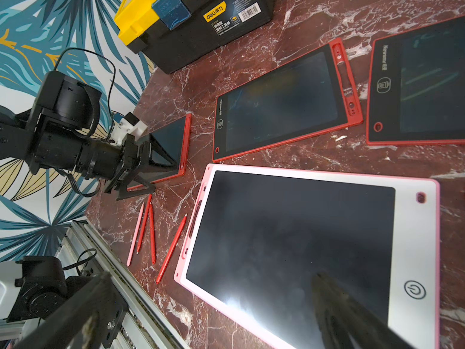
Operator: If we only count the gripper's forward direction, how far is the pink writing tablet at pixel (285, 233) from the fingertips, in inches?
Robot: 4.9 inches.
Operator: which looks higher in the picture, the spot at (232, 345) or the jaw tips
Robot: The jaw tips.
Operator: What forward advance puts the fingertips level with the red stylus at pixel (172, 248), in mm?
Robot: 189 millimetres.
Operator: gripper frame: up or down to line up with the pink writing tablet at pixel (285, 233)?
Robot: Down.
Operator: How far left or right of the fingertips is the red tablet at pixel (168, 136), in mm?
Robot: 103 millimetres left.
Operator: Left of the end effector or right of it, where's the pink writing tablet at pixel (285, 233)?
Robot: Right.
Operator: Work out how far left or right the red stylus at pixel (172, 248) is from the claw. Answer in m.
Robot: 0.068 metres left.
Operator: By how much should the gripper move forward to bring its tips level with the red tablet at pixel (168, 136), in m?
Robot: 0.397 metres.
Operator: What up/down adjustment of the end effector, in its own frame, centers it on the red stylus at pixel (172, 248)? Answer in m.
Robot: 0.185 metres down.
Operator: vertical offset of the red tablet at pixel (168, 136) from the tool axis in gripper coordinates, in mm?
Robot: 67 millimetres down.
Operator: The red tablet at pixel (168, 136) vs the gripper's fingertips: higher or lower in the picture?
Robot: Higher.
